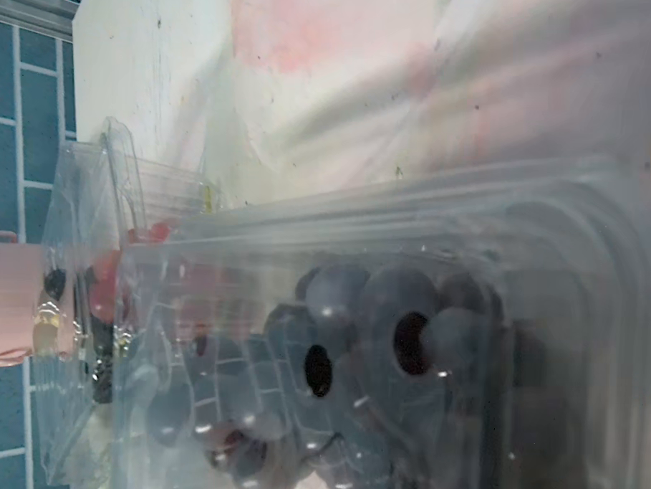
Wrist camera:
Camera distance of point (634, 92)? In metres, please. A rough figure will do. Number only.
0.11

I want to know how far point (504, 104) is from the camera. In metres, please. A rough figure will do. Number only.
0.14

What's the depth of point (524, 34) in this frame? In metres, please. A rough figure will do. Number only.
0.13

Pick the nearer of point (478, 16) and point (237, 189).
point (478, 16)

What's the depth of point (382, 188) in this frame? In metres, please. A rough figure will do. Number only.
0.18

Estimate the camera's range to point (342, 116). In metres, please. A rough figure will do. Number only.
0.20

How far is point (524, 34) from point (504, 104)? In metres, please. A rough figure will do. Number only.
0.02

